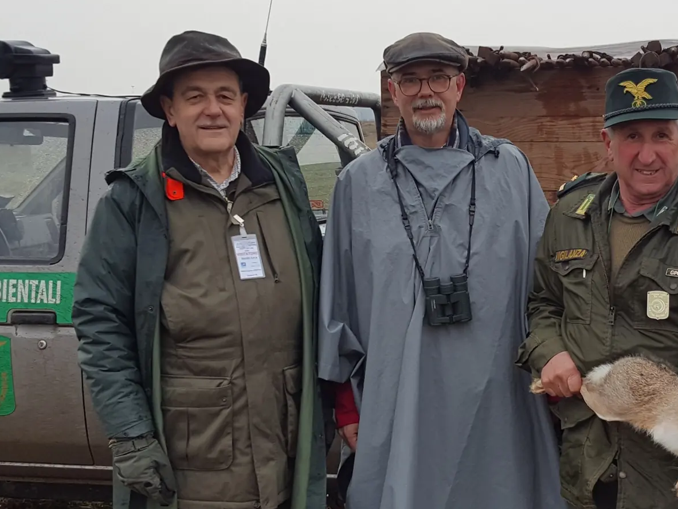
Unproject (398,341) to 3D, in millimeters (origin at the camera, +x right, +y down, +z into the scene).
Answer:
(171, 248, 2857)

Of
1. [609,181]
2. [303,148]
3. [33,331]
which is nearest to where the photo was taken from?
[609,181]

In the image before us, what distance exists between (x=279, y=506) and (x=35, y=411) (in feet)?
4.56

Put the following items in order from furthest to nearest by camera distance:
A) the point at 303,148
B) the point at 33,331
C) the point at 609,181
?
the point at 303,148 > the point at 33,331 > the point at 609,181

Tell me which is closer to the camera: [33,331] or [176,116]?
[176,116]

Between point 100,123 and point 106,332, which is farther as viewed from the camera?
point 100,123

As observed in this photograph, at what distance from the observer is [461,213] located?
2866mm

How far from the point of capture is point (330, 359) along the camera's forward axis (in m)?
2.89

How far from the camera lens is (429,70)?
2855 mm

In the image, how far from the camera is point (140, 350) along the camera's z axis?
282cm

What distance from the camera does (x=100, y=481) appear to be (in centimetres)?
397

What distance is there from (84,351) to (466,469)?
3.58 feet

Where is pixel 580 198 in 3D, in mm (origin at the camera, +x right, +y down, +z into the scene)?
(664, -154, 2694)

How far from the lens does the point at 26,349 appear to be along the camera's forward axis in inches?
154

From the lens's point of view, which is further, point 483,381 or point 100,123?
point 100,123

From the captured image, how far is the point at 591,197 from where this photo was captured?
8.72 ft

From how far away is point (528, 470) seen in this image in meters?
2.84

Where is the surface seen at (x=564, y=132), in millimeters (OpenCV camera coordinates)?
(1032, -561, 4507)

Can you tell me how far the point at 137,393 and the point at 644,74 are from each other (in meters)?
1.58

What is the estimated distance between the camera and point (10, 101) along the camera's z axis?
418 cm

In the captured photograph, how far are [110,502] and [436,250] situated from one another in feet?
8.62

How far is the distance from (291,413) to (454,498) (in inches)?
20.7

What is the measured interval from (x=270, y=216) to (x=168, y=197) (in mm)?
292
